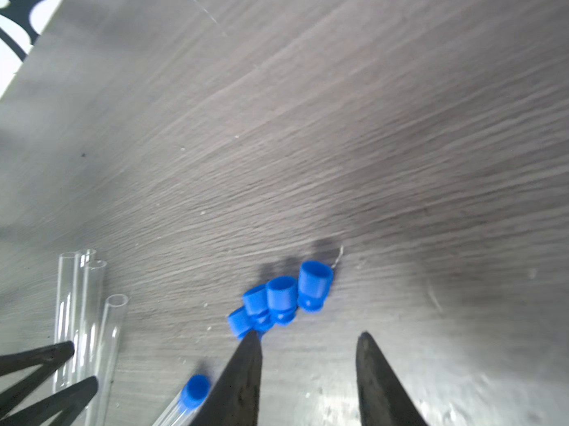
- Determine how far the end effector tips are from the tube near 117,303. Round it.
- 10 inches
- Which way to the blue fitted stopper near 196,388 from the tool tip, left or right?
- left
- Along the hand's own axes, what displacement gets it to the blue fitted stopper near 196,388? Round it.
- left 3 inches; down 4 inches; forward 2 inches
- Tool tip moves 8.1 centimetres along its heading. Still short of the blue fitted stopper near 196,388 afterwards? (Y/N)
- N
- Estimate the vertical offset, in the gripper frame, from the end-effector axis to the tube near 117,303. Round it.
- down 5 inches
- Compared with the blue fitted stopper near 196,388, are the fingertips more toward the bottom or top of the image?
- top
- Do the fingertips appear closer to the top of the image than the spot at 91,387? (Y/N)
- Y
